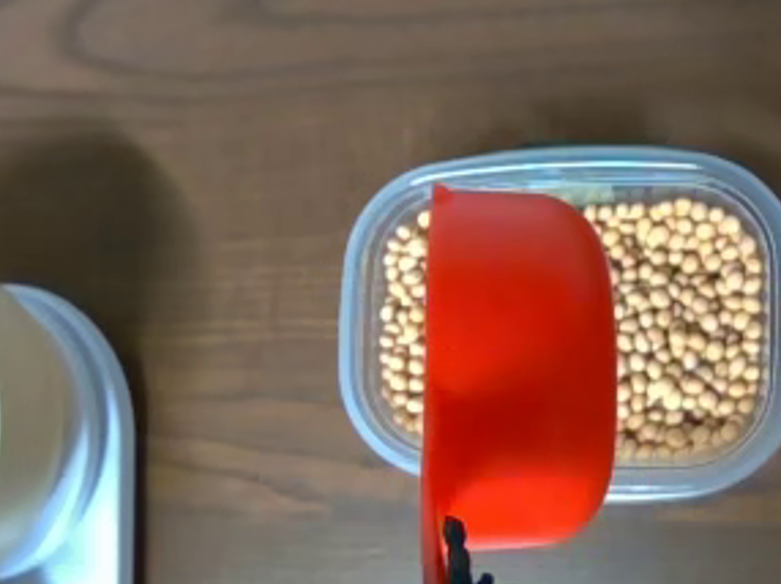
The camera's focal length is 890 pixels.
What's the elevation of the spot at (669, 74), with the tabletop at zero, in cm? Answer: 0.0
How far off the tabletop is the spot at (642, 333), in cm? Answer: 5.6
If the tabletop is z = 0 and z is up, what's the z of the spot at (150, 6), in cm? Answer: 0.0
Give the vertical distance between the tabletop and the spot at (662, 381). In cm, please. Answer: 5.8
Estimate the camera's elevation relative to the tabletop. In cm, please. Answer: 37.8
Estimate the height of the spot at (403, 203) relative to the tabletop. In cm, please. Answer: 7.0
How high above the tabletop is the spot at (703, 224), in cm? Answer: 5.7
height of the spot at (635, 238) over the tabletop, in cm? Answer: 5.2
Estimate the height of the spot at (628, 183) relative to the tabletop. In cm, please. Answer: 6.5
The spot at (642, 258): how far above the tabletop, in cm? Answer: 5.3
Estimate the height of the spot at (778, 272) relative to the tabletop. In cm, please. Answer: 7.0
